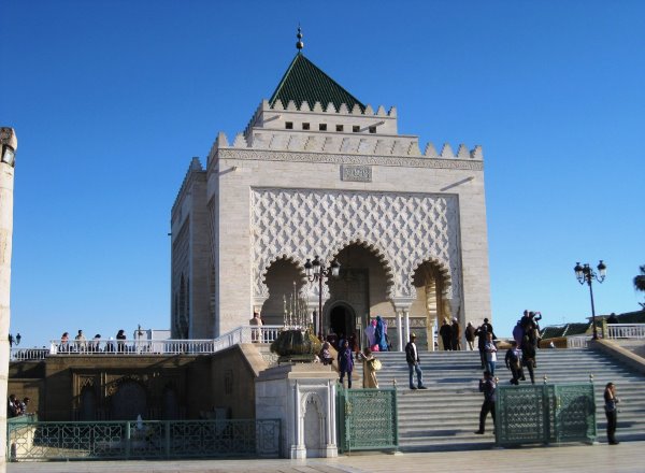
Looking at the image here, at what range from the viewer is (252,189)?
76.6 ft

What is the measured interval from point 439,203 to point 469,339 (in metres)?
4.94

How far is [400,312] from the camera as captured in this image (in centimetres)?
2361

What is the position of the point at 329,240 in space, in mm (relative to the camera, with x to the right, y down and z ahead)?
(182, 98, 23438)

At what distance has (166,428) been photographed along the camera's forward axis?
12086 millimetres

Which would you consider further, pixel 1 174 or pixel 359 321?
pixel 359 321

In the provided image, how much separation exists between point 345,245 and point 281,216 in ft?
6.08

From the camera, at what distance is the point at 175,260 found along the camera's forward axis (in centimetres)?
3133

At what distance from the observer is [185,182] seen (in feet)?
92.4

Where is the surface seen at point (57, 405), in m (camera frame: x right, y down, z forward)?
(-5.93, 3.79, 20.16)

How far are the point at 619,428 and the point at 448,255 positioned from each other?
10504 millimetres

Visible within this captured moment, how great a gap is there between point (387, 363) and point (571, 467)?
798cm

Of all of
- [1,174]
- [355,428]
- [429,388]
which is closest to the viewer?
[1,174]

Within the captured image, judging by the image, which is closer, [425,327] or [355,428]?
[355,428]

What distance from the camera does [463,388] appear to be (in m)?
15.6

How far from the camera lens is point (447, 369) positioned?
57.4 feet

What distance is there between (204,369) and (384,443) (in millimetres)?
9415

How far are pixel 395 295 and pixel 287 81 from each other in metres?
8.34

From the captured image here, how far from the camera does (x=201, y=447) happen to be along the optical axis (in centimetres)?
1212

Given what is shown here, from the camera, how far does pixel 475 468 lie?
993 cm

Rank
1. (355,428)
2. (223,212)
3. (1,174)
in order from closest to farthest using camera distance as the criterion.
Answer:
(1,174) < (355,428) < (223,212)

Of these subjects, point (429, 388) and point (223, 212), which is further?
point (223, 212)

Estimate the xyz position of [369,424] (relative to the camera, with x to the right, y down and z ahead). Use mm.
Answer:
(629, 2524, 12109)
